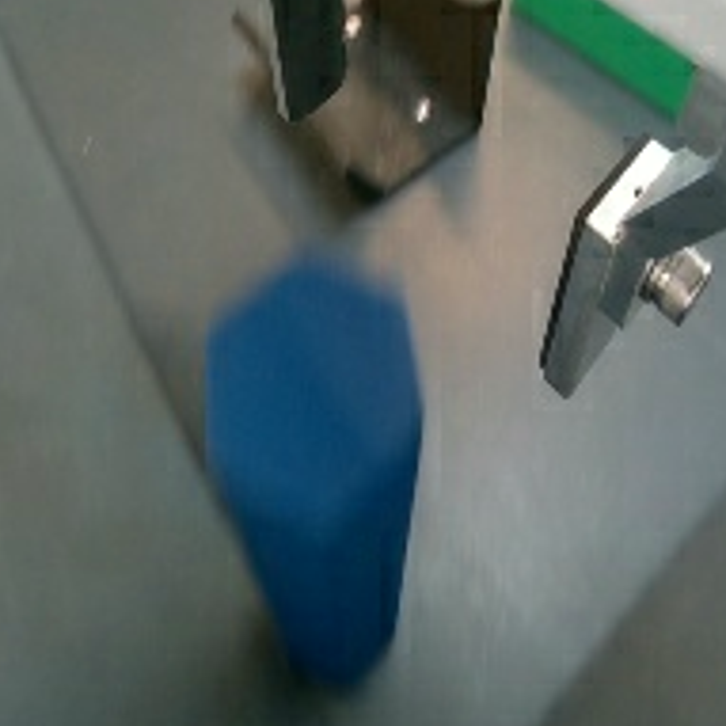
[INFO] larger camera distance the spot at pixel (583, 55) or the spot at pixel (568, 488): The spot at pixel (583, 55)
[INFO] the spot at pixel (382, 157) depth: 349 mm
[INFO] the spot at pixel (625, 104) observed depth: 380 mm
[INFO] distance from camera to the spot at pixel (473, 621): 254 mm
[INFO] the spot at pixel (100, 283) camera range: 304 mm
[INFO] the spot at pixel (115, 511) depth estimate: 230 mm
